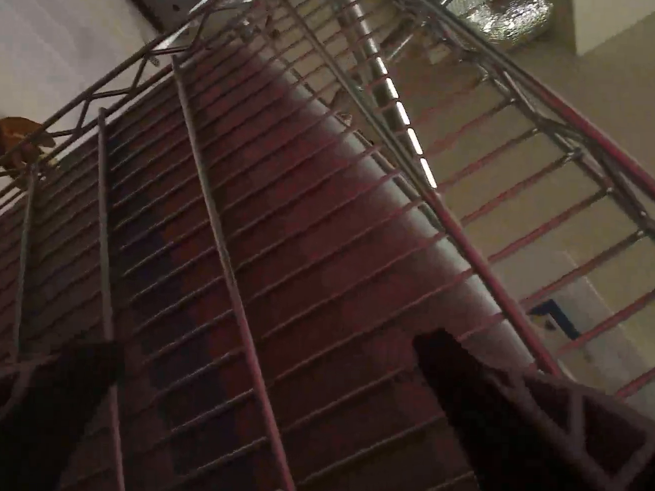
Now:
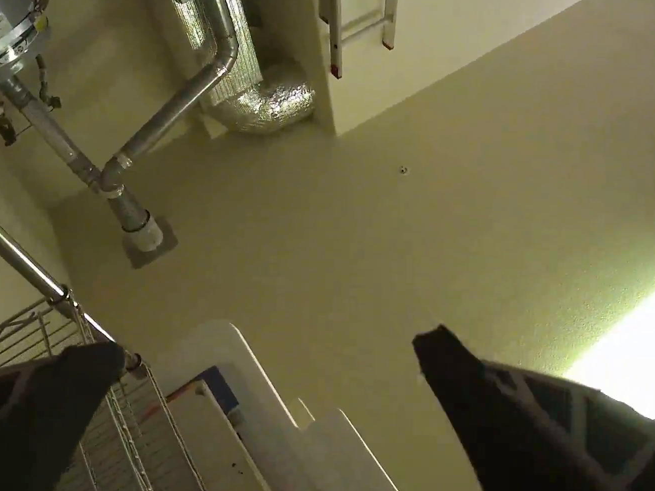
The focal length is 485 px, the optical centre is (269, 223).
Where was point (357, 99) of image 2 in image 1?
[603, 11]
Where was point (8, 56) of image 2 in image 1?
out of view
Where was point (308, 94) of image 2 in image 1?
[545, 8]
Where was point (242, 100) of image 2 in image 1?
[472, 18]
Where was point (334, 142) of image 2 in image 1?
[575, 63]
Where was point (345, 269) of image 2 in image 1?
[597, 204]
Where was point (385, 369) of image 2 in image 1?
[645, 317]
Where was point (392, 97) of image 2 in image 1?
[640, 8]
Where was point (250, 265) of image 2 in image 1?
[486, 198]
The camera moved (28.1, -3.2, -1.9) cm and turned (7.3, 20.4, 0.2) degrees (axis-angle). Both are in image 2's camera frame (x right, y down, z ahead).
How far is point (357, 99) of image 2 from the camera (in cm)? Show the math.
Match in image 1: (603, 11)
Lens distortion: too large to triangulate
Estimated depth ≈ 285.2 cm
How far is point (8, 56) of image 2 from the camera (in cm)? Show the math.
Match in image 1: out of view, so can't triangulate
Estimated depth ≈ 200.5 cm
